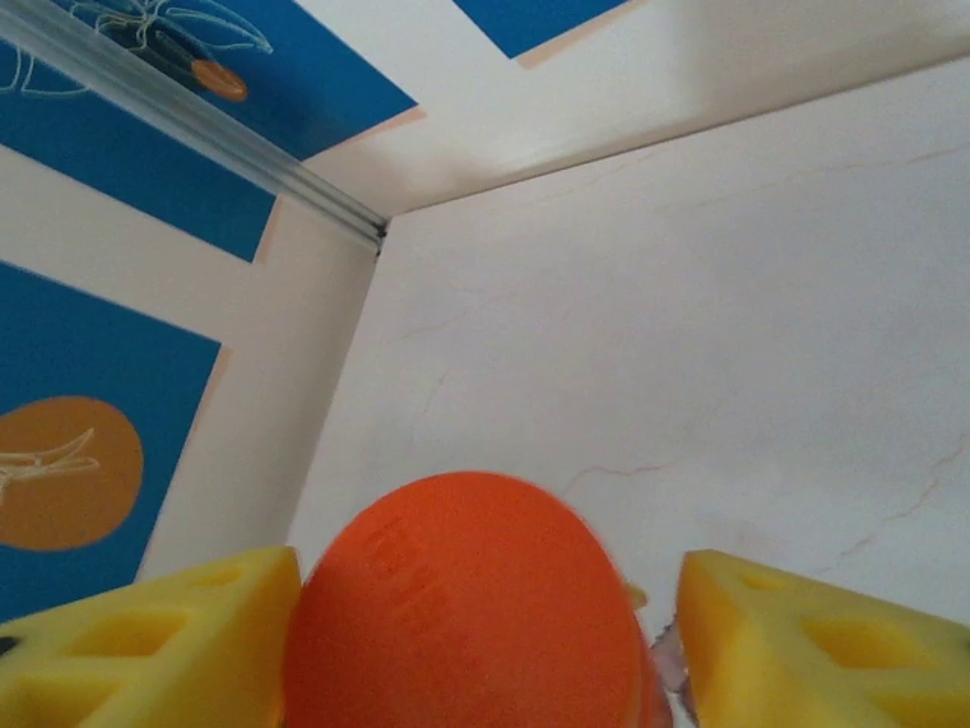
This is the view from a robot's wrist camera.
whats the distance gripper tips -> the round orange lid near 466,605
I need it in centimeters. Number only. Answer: 1.5
